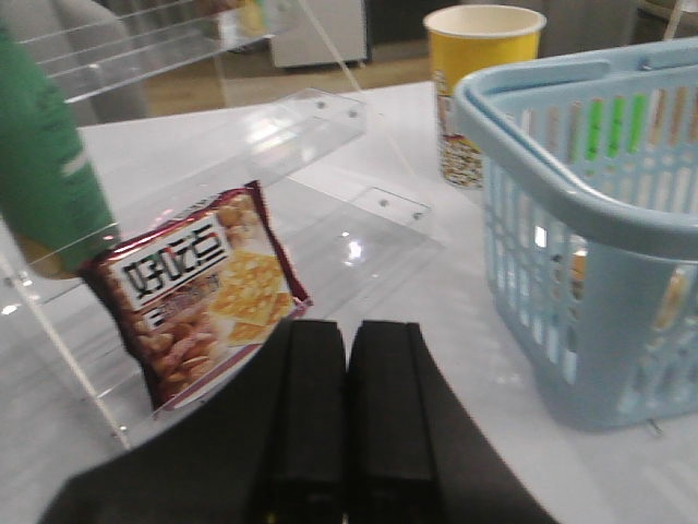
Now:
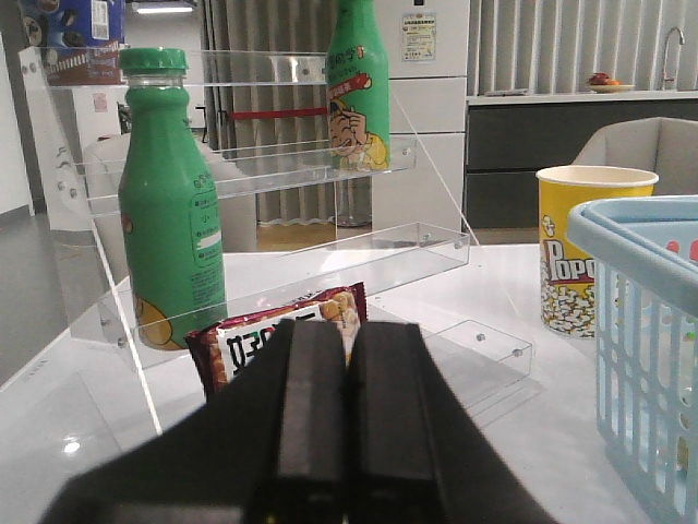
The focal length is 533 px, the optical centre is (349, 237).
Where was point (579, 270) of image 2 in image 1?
hidden
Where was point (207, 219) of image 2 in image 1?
[64, 143]
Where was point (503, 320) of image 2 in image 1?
[405, 177]
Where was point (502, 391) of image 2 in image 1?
[405, 254]
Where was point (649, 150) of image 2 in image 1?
out of view
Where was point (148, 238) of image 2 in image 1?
[3, 173]
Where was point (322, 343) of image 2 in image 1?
on the gripper
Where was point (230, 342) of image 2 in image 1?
[127, 269]
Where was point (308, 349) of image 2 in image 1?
on the gripper
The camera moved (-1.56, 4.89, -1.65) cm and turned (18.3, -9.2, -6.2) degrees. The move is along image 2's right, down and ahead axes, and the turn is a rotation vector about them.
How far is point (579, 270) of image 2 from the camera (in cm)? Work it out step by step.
Same point in image 1: hidden, so can't triangulate
Estimated depth: about 57.5 cm
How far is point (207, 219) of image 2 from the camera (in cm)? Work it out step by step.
Same point in image 1: (64, 143)
Lens distortion: small
Without the rotation = (64, 143) rotated by (-18.3, 9.2, 6.2) degrees = (171, 292)
Disparity in y = 292 - 219 = 73 px
Pixels from centre = 292 - 237 = 55 px
Depth = (focal length * move down - pixels from centre * move ahead) / disparity = (533 * 4.89 - 55 * (-1.65)) / 73 = (2606.37 - (-90.75)) / 73 = 2697.12 / 73 = 36.9 cm
